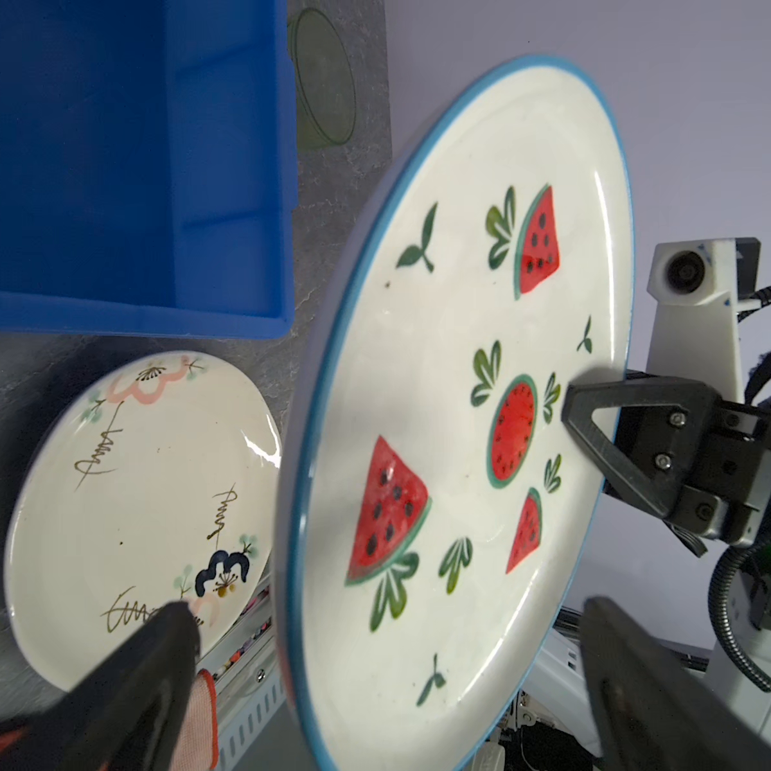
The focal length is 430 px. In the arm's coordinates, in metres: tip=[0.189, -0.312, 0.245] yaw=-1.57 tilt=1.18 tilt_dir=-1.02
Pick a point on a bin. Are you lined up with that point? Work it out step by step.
Bin: pixel (22, 313)
Spot straight below the gripper: (343, 622)
Gap right in the image ~ -0.004 m
Gap up in the image ~ 0.074 m
Image right, in the arm's axes = (cos(yaw), sin(yaw)) = (cos(-1.57), sin(-1.57)) = (0.001, -1.000)
Image up, in the arm's axes = (-sin(yaw), cos(yaw)) = (1.000, 0.001)
Move = gap right * image right + gap up * image up = -0.004 * (0.001, -1.000) + 0.074 * (1.000, 0.001) = (0.074, 0.004) m
Target = tip + move = (0.189, -0.312) + (0.074, 0.004) = (0.263, -0.308) m
Distance to move = sqrt(0.074**2 + 0.004**2) = 0.074 m
Lined up (within 0.02 m)? 0.074 >= 0.02, so no
